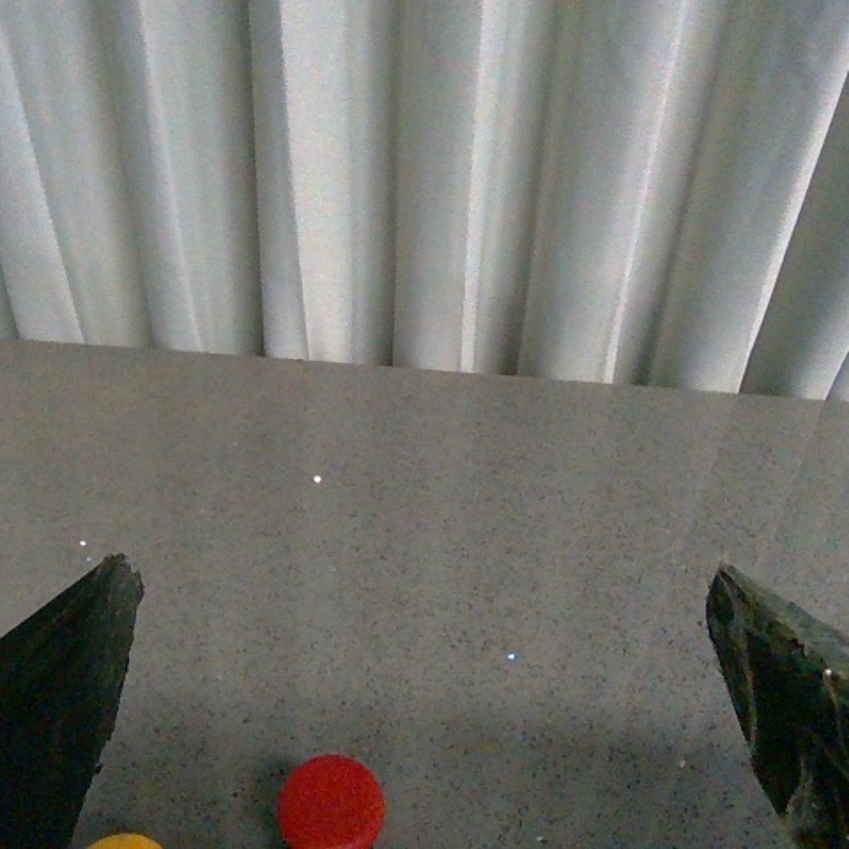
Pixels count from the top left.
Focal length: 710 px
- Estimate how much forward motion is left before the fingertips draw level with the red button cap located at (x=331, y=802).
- Approx. 7.4 cm.
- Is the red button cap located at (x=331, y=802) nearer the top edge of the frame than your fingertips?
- No.
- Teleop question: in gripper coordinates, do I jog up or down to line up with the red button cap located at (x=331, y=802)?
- Down.
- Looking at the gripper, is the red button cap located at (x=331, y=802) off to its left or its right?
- Left.
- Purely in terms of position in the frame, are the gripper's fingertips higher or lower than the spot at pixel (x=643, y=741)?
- Higher.
